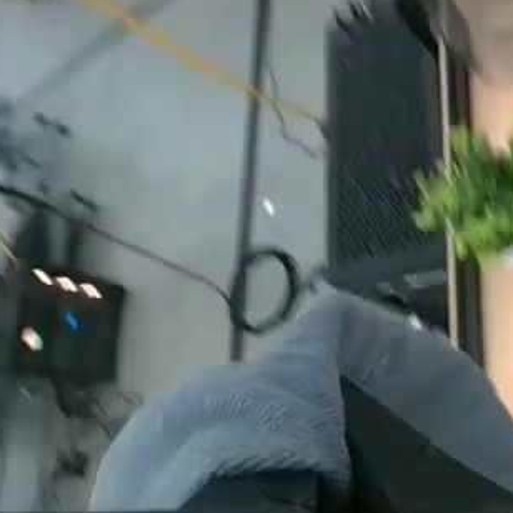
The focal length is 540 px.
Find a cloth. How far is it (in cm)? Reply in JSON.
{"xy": [250, 418], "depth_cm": 8.1}
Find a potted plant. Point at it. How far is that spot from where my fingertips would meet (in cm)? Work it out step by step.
Where the fingertips would meet: at (310, 391), depth ≈ 11.0 cm
Potted plant: at (498, 197), depth ≈ 38.6 cm
Forward = object depth - fingertip depth = 38.6 - 11.0 = 27.6 cm
Right of the fingertips ≈ 16.1 cm
Down from the fingertips ≈ -9.1 cm
Straight-line distance = √(forward² + right² + down²) = √(27.6² + 16.1² + (-9.1)²) = 33.2 cm
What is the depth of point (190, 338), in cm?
216.9
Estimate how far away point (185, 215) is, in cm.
240.0
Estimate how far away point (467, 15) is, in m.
0.52
